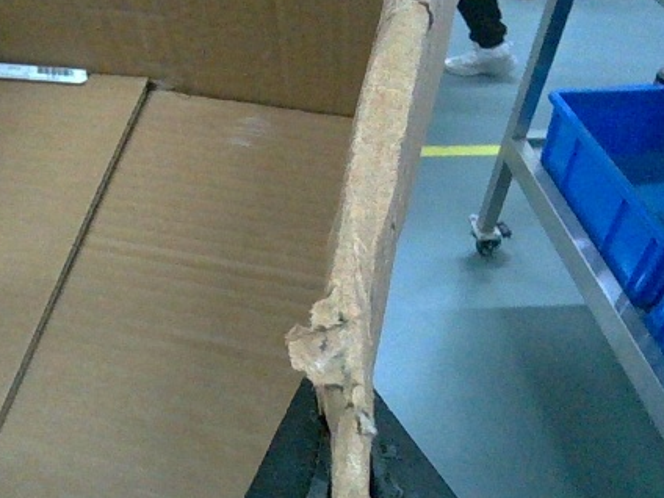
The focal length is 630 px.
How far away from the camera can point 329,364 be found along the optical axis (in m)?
0.08

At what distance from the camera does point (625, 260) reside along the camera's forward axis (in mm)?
1047

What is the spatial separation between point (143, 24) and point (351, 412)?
0.29 m

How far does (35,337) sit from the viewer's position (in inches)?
10.85

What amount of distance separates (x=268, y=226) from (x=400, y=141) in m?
0.22

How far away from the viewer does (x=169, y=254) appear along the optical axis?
30.1 cm

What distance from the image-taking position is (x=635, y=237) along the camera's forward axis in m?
1.02

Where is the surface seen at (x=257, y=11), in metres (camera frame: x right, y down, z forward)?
(-0.035, -0.111, 0.291)

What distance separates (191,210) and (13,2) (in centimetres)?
14.6

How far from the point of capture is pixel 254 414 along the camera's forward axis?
0.856ft

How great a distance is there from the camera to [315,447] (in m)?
0.08

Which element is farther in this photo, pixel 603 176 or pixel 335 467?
pixel 603 176

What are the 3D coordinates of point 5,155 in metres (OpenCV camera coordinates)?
(-0.179, -0.051, 0.330)

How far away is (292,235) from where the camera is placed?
306 millimetres

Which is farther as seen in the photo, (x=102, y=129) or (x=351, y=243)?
(x=102, y=129)

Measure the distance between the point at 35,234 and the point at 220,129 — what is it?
0.11 meters

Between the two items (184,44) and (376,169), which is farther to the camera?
(184,44)

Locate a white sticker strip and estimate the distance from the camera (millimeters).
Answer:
(33,71), 356 millimeters
